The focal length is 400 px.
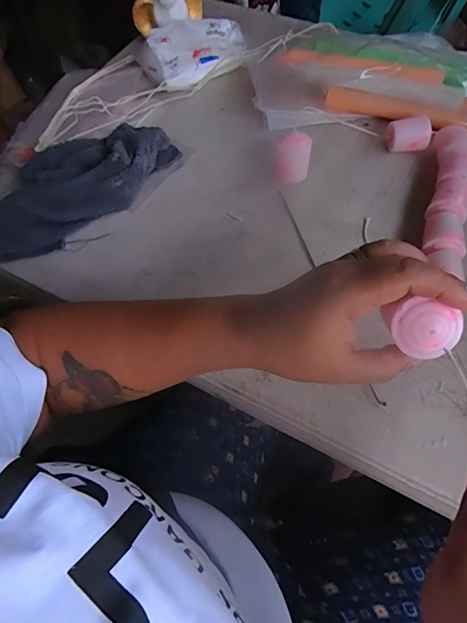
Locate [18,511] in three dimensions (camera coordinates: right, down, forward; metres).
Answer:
(-0.097, 0.090, 0.179)

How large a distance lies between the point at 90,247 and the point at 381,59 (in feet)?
1.257

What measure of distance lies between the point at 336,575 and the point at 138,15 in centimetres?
75.8

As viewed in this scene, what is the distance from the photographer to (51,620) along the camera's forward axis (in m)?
0.162

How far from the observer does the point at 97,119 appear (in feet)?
1.632

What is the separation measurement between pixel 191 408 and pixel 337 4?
129.4 cm

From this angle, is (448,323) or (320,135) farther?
(320,135)

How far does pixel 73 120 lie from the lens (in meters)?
0.482

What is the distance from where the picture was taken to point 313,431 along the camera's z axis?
33.2cm

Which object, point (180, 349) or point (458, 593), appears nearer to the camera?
point (458, 593)

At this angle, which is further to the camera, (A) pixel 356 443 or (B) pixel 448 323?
(A) pixel 356 443

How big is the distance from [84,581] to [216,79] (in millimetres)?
588

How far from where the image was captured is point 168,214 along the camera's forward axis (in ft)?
1.447

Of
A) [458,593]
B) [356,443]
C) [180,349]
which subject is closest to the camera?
[458,593]

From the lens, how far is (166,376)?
0.959 ft

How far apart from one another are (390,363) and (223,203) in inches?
11.13

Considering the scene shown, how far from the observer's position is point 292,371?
24.2cm

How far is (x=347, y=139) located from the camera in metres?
0.496

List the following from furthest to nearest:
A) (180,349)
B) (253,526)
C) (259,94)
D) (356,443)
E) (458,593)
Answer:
(259,94)
(253,526)
(356,443)
(180,349)
(458,593)

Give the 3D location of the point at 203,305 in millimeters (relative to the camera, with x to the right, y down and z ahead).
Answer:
(-21, -4, 278)

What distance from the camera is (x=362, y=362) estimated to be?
0.768 feet

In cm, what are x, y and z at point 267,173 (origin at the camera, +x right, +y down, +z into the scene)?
(4.0, -16.0, 46.0)

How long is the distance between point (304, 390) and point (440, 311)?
5.88 inches
